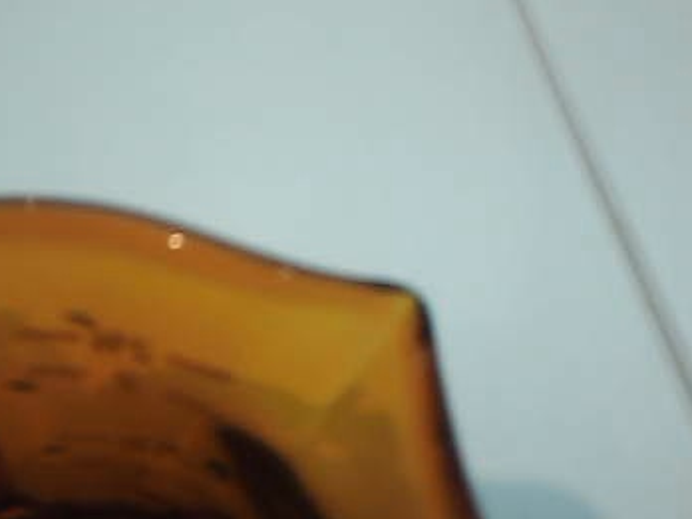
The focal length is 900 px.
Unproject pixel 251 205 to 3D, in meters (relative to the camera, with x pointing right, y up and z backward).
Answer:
(-0.014, 0.008, -0.137)

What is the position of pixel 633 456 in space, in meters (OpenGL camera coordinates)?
(0.036, -0.025, -0.122)

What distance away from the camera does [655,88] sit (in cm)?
15.8

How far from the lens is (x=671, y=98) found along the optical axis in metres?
0.16

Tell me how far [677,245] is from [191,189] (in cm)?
7.3

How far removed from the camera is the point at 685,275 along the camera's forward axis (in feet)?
0.45

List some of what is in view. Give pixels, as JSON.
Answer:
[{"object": "cup", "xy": [90, 442]}]

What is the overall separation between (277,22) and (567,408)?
8.1cm

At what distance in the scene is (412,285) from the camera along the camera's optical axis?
0.434 feet

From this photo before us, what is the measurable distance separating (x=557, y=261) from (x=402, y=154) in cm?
2.9

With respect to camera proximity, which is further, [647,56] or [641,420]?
[647,56]

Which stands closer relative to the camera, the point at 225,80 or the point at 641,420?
the point at 641,420

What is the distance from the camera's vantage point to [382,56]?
6.15 inches

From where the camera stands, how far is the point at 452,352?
0.13 meters

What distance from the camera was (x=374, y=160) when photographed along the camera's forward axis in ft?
0.47

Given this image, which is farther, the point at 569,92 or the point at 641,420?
the point at 569,92

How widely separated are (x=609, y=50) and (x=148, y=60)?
0.262 ft

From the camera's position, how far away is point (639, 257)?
0.456ft
